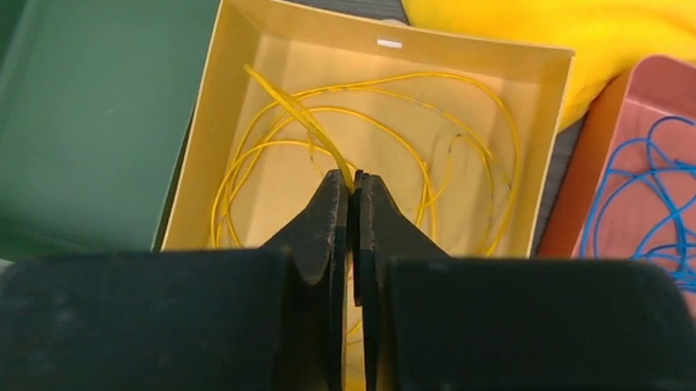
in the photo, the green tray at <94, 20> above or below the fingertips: above
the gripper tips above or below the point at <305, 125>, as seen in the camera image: below
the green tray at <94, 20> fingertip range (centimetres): 28.5
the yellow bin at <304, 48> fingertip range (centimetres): 18.0
